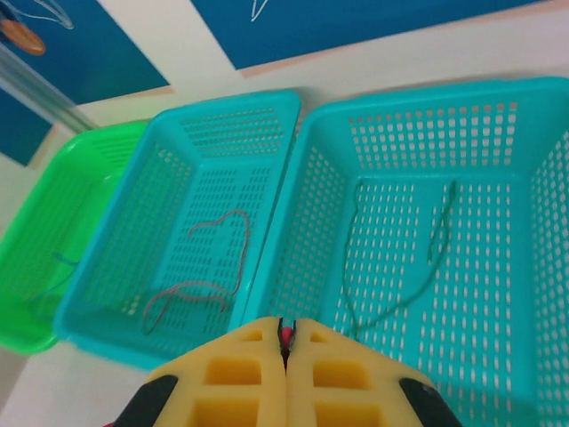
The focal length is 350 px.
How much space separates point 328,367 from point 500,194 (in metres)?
0.38

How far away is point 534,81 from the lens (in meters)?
0.31

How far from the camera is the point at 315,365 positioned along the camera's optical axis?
0.07 m

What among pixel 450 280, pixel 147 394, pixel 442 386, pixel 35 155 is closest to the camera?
pixel 147 394

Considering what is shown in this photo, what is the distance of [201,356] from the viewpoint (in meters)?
0.07

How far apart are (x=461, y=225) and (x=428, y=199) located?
4.8 cm

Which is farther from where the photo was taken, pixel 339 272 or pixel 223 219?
pixel 223 219

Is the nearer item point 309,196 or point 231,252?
point 309,196

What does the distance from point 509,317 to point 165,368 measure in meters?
0.35

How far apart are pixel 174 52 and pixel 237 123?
127 mm

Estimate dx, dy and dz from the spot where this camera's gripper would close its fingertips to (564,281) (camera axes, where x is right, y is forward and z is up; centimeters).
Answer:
(21.2, 16.8, -1.8)

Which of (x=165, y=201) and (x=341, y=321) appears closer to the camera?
(x=341, y=321)

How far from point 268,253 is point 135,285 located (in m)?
0.26

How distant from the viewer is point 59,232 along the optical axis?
643 millimetres

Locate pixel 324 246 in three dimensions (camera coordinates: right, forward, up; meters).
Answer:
(0.048, 0.407, -0.039)

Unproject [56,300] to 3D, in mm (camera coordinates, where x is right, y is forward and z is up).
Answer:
(-389, 595, -149)

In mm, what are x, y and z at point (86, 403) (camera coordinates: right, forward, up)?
(-268, 473, -260)

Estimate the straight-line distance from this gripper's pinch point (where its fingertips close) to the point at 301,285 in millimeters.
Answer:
282

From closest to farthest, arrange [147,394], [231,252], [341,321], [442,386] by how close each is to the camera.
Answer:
[147,394] < [442,386] < [341,321] < [231,252]

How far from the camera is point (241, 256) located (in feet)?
1.57

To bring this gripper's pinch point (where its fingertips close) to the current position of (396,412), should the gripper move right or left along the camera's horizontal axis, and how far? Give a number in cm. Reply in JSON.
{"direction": "right", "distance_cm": 1.6}

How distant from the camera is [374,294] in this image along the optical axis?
379 mm

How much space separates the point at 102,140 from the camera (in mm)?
639

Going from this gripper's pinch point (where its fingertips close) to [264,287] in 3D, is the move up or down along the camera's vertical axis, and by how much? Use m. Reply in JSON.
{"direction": "down", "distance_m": 0.036}

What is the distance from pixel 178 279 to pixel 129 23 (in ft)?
1.15

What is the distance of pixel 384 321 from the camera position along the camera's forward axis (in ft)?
1.19

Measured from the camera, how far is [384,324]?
36.1 cm
